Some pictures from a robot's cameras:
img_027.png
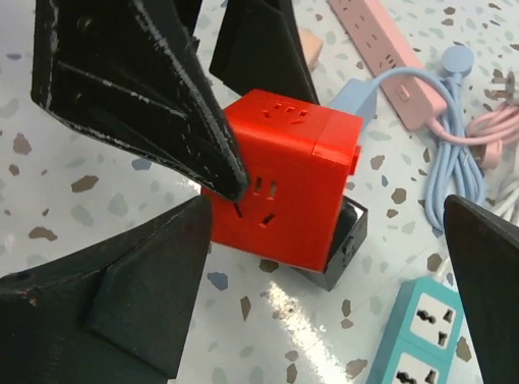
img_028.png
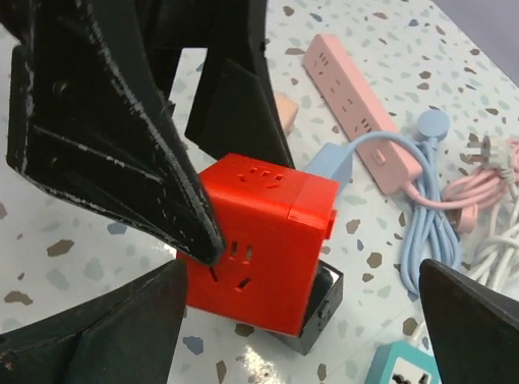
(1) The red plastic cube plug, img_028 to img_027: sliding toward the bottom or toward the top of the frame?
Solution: toward the top
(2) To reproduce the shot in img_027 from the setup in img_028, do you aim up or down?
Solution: down
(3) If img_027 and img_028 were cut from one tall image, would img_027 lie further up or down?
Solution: down
